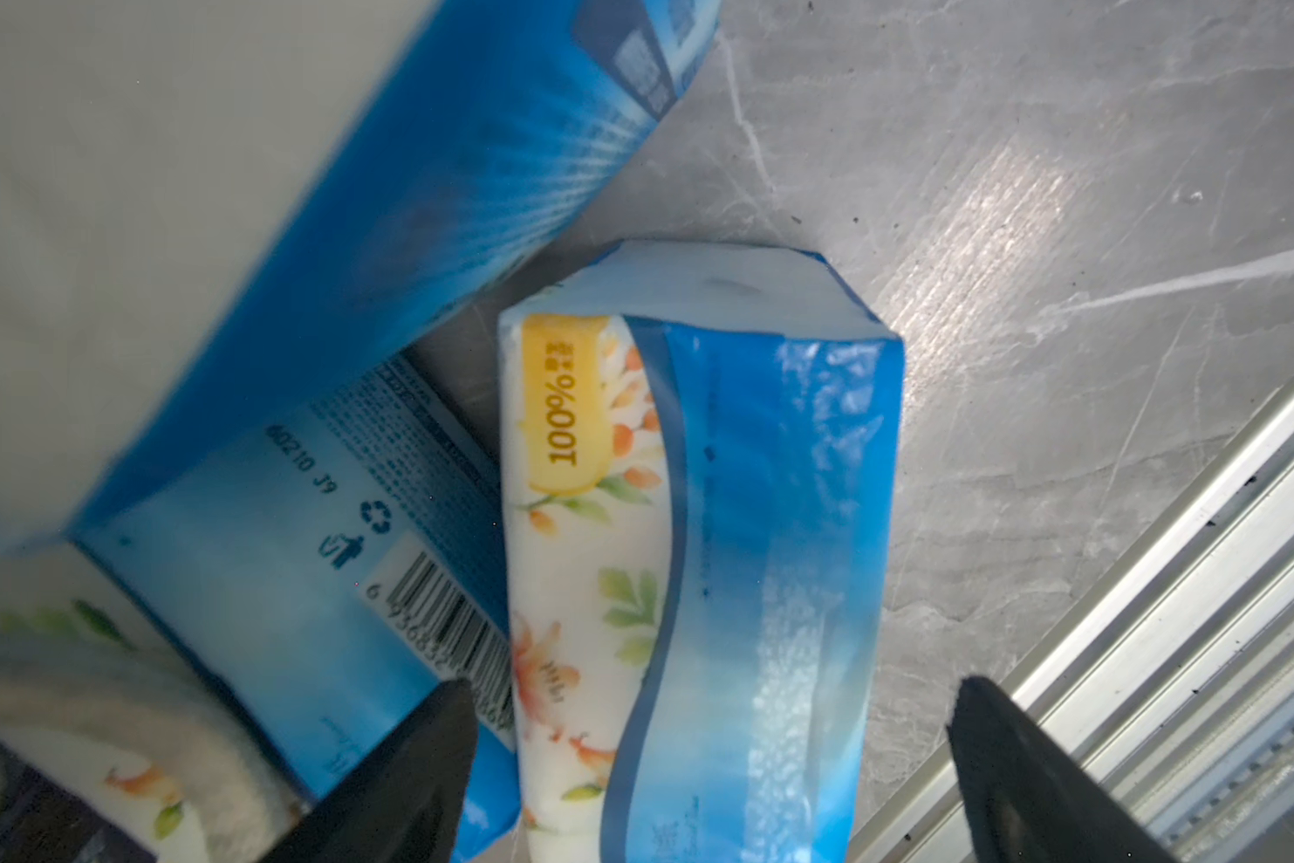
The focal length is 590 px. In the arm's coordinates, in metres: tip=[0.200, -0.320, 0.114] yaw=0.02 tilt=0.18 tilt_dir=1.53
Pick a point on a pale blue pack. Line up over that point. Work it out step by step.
Pale blue pack: pixel (315, 561)
Spot straight below the gripper: (722, 670)
Offset right in the image ≈ -0.075 m
Offset up in the image ≈ 0.015 m
Image right, in the arm's axes = (cos(yaw), sin(yaw)) = (cos(0.02), sin(0.02)) = (1.000, 0.020)
Image up, in the arm's axes = (-sin(yaw), cos(yaw)) = (-0.020, 1.000)
Move = offset right * image right + offset up * image up = -0.075 * (1.000, 0.020) + 0.015 * (-0.020, 1.000) = (-0.075, 0.013) m
New position = tip + move = (0.200, -0.320) + (-0.075, 0.013) = (0.125, -0.307) m
Distance to move = sqrt((-0.075)^2 + 0.013^2) = 0.076 m
Lined up before moving (within 0.02 m)? 0.076 >= 0.02, so no
